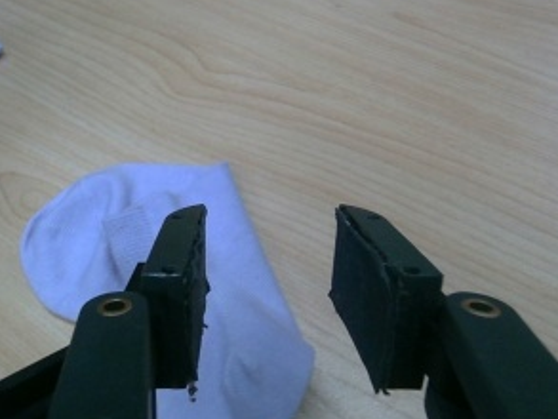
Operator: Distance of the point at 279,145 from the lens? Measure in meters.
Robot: Its depth is about 0.208 m.
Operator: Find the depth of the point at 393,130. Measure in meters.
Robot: Maybe 0.217 m.
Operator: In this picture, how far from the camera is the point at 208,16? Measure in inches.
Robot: That's 10.4 in.
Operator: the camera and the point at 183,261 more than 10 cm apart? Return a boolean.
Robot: False
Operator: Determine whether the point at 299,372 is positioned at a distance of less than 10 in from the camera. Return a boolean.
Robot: True
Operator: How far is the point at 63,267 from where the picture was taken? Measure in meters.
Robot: 0.165 m or so.
